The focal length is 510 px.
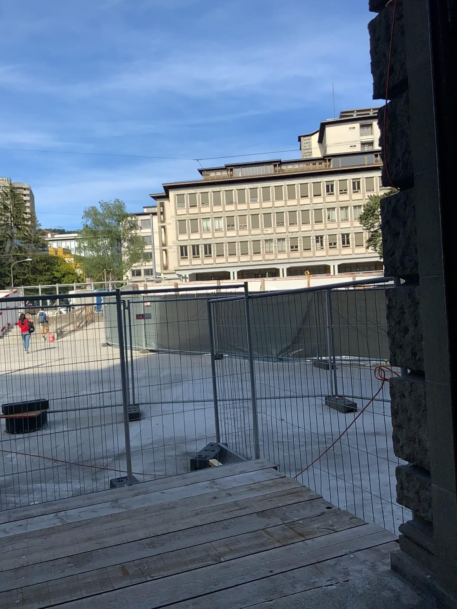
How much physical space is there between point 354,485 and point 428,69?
3.85 meters

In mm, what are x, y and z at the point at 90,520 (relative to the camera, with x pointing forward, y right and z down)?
(3781, -1021, 1663)

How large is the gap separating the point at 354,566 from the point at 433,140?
2.35 m

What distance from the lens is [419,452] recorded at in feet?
8.65

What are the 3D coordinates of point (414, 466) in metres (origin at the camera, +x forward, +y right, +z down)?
(2.69, 0.99, 0.89)

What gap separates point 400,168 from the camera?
2.61 m

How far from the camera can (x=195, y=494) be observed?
4.17 meters

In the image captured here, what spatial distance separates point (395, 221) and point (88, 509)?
3.16 m

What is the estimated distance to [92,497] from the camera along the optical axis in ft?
14.0

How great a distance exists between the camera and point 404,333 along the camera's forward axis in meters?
2.67

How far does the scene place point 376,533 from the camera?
10.8ft

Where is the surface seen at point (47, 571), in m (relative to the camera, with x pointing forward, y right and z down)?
(3.11, -1.10, 1.67)

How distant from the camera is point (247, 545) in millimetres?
3264

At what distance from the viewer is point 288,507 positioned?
386cm

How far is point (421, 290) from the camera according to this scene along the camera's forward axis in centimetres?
247
